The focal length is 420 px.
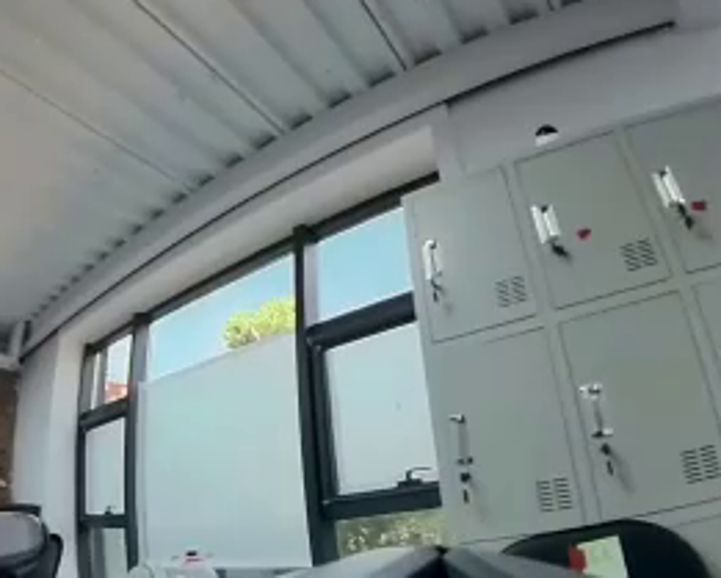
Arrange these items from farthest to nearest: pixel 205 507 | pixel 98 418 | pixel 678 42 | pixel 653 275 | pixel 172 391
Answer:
pixel 98 418
pixel 172 391
pixel 205 507
pixel 678 42
pixel 653 275

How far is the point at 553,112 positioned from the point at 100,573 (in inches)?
162.79

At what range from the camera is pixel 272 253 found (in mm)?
2540

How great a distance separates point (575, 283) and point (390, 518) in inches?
51.20

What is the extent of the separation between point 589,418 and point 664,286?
31.2cm

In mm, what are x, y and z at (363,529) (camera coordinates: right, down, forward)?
(-18, 1035, 1631)

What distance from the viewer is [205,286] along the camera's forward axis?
2.80 m

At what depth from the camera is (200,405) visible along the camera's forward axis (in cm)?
245.0

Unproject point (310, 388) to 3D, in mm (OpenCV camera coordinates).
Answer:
(-243, 466, 1955)

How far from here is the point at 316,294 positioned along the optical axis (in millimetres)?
2238

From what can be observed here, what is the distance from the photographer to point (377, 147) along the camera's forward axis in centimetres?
194.7

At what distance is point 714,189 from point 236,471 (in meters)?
2.35

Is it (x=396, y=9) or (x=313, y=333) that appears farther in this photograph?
(x=313, y=333)

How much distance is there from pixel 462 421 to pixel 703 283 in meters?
0.57

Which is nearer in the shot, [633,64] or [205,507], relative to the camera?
[633,64]

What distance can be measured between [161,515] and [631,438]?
2.72 m

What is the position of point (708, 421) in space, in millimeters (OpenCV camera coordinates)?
(621, 229, 559)

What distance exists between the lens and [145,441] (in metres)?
2.66

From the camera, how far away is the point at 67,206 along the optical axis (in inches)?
97.14

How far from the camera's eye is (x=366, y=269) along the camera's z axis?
214.1cm

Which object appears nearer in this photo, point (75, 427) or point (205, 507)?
point (205, 507)

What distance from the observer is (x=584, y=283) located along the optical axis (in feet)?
2.58

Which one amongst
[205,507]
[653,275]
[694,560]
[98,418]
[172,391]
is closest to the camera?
[694,560]
